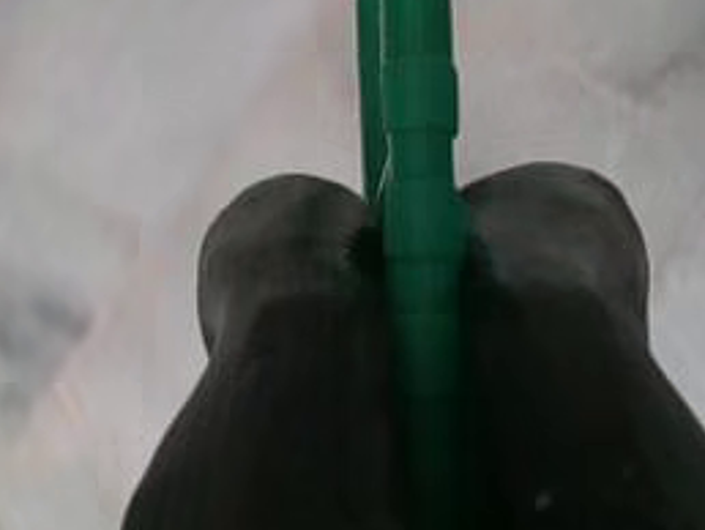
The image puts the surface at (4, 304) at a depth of 0.736 metres.
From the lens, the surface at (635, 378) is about 0.068 metres away.
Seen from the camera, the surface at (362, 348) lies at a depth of 0.070 metres.
